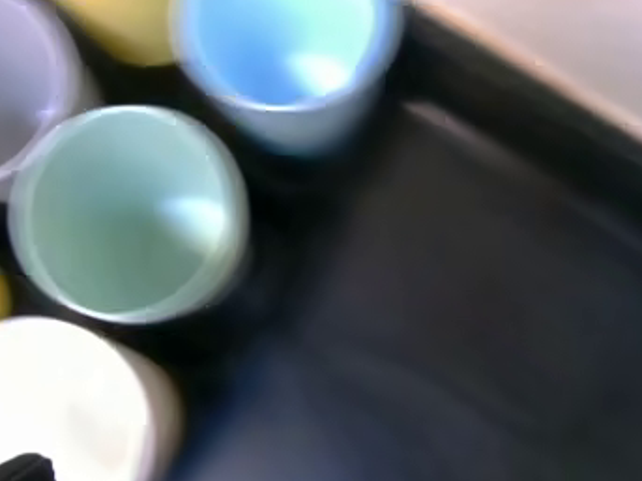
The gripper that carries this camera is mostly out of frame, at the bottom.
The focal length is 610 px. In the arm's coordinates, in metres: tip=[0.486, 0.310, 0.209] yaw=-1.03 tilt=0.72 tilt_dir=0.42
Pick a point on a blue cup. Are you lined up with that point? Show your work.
Blue cup: at (281, 30)
Where the gripper would land if lowered vertically: (348, 398)
Offset right in the picture ≈ -0.027 m
Offset up in the picture ≈ 0.144 m
Picture right, in the arm's axes = (cos(yaw), sin(yaw)) = (cos(-1.03), sin(-1.03)) = (0.515, -0.857)
Picture up, in the arm's axes = (-sin(yaw), cos(yaw)) = (0.857, 0.515)
Move = offset right × picture right + offset up × picture up = -0.027 × (0.515, -0.857) + 0.144 × (0.857, 0.515) = (0.110, 0.097) m
New position = tip + move = (0.486, 0.310) + (0.110, 0.097) = (0.596, 0.407) m
Distance to move = √(0.110² + 0.097²) = 0.147 m
Lined up (within 0.02 m)? 0.147 ≥ 0.02, so no
